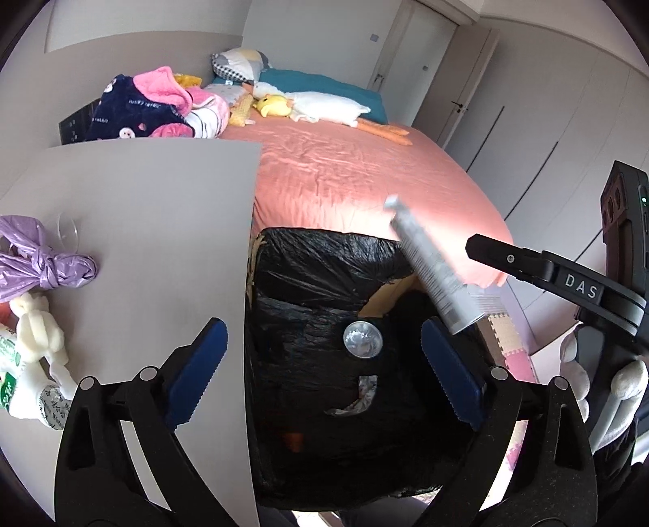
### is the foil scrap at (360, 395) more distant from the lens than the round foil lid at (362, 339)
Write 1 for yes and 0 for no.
0

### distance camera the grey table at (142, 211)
Approximately 20.9cm.

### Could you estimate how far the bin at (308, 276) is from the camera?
It's about 44.1cm away.

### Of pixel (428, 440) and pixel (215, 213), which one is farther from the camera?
That's pixel (428, 440).

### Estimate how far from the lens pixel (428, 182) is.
Roughly 121.2cm.

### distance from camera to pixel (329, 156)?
Close to 106.7cm.

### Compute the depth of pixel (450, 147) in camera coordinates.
241.6cm from the camera.

